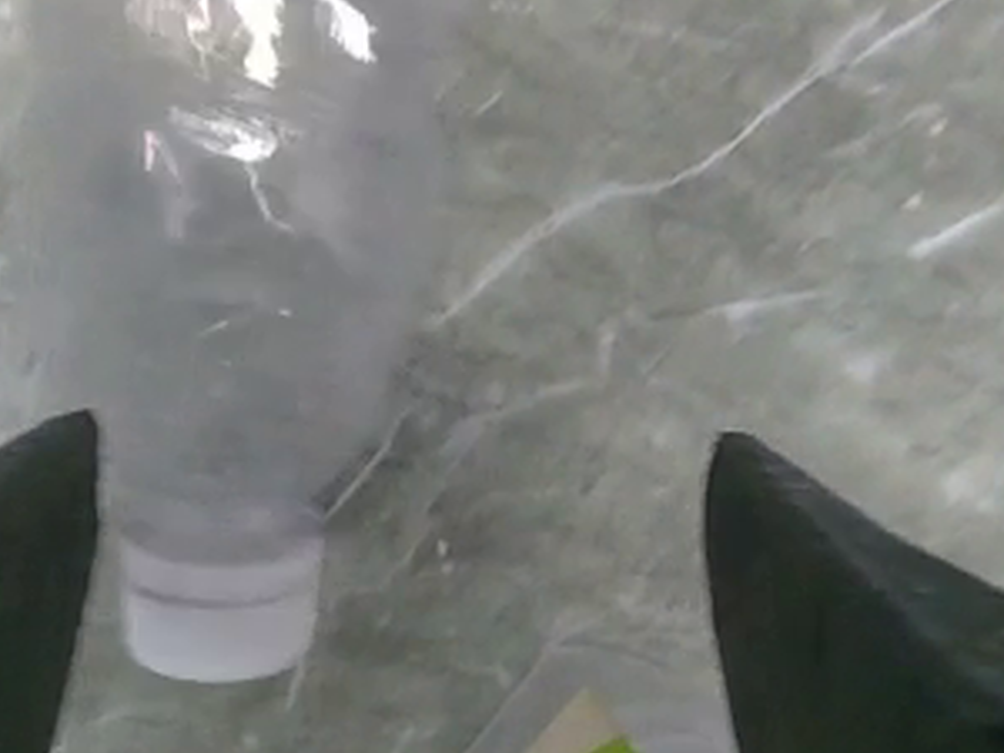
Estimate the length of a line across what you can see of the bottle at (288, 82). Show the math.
Actual size: about 7.2 cm
Edges: (33, 71), (434, 89)
Size in the image = sqrt((434 - 33)^2 + (89 - 71)^2) = 401 px
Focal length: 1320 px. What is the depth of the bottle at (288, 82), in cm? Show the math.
Depth = focal length * actual size / size in the image = 1320 * 7.2 / 401 = 23.7 cm
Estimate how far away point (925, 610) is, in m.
0.092
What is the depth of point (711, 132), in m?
0.260
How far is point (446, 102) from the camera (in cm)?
24.7
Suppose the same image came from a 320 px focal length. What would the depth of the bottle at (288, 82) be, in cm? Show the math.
Depth = focal length * actual size / size in the image = 320 * 7.2 / 401 = 5.7 cm
